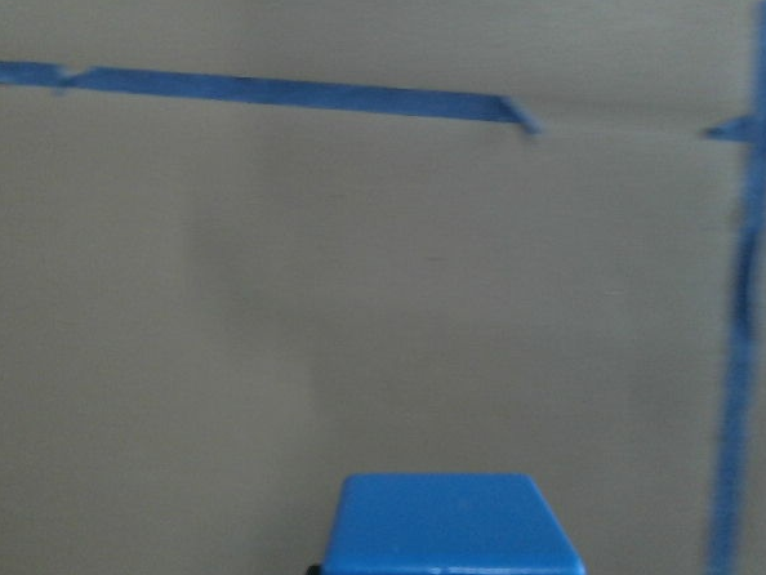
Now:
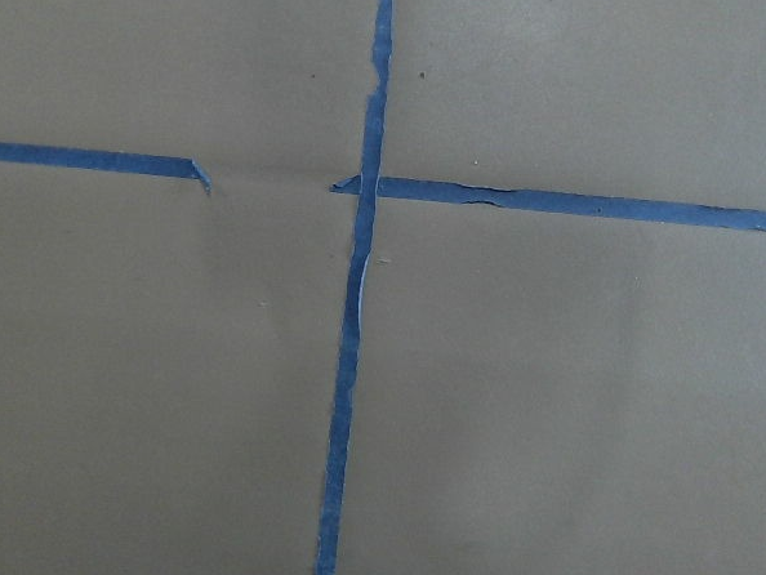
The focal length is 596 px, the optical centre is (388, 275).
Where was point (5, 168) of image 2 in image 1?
[248, 114]
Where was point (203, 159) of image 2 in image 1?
[521, 96]
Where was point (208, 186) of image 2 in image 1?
[529, 132]
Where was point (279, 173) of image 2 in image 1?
[631, 113]
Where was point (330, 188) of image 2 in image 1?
[706, 135]
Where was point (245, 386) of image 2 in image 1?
[589, 407]
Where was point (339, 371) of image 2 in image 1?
[724, 388]
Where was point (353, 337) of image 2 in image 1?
[744, 339]
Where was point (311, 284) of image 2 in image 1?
[681, 266]
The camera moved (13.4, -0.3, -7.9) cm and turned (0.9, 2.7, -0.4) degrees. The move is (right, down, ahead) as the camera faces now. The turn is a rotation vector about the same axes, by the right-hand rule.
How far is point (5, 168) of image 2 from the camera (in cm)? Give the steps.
In image 1: (248, 114)
Lens distortion: small
Corrected for the turn = (248, 114) rotated by (-0.9, -2.7, 0.4) degrees = (220, 121)
Parallax in x = 220 - 5 = 215 px
Pixels from centre = 220 - 388 = -168 px
Depth = (focal length · move right - pixels from centre · move ahead) / parallax = (596 · 13.4 - (-168) · (-7.9)) / 215 = (7986.4 - 1327.2) / 215 = 6659.2 / 215 = 31.0 cm
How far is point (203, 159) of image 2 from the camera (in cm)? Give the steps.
In image 1: (521, 96)
Lens distortion: small
Corrected for the turn = (521, 96) rotated by (-0.9, -2.7, 0.4) degrees = (492, 109)
Parallax in x = 492 - 203 = 289 px
Pixels from centre = 492 - 388 = 104 px
Depth = (focal length · move right - pixels from centre · move ahead) / parallax = (596 · 13.4 - 104 · (-7.9)) / 289 = (7986.4 - (-821.6)) / 289 = 8808 / 289 = 30.5 cm
